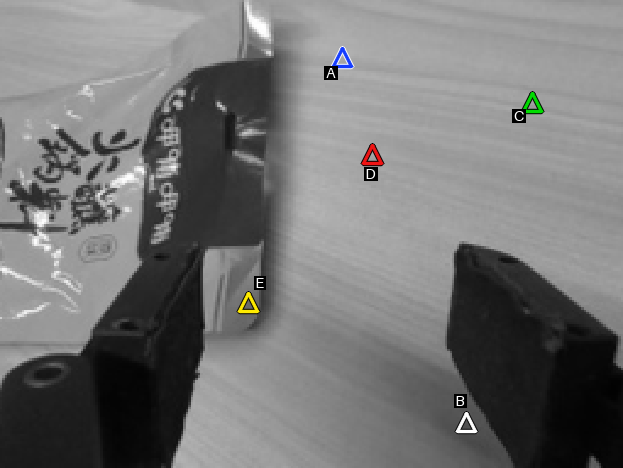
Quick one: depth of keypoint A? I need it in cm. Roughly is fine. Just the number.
19
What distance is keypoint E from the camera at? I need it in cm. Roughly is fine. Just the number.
15
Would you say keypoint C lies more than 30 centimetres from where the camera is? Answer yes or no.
no
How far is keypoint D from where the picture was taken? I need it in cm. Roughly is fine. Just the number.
17
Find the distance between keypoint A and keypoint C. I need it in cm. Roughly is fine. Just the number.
7
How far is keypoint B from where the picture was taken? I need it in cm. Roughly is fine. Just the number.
13
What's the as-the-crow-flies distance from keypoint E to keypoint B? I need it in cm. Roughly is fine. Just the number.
7
